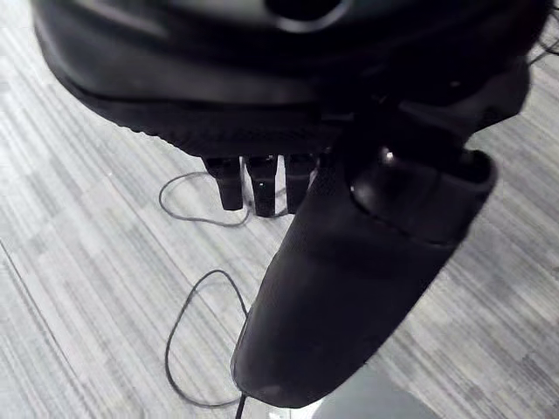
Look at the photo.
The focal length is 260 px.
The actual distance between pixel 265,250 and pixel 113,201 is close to 0.457 m.
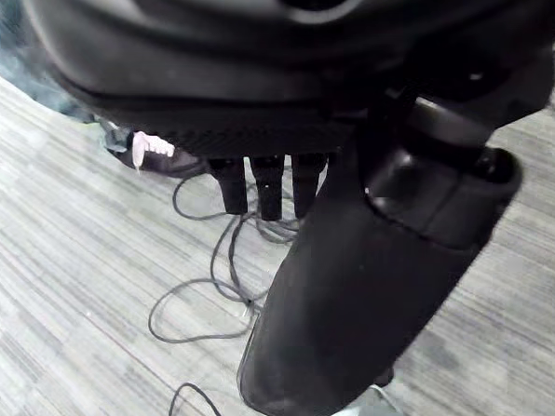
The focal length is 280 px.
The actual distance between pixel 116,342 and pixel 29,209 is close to 0.535 m.
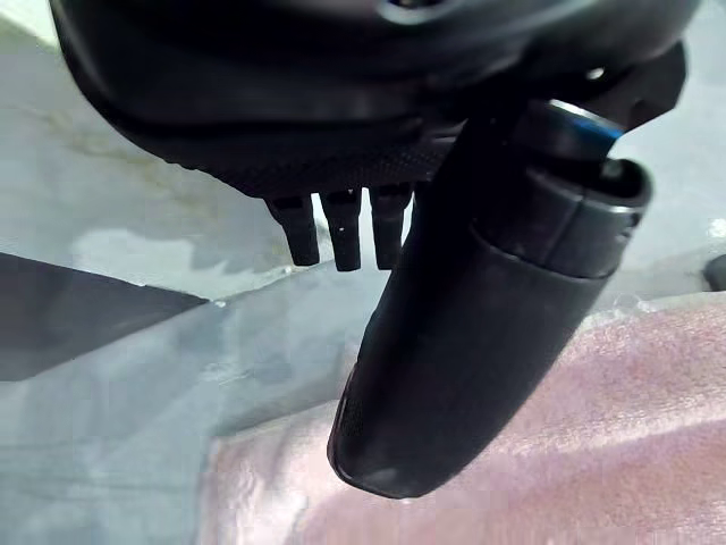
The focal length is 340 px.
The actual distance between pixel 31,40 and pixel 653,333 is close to 0.293 m.
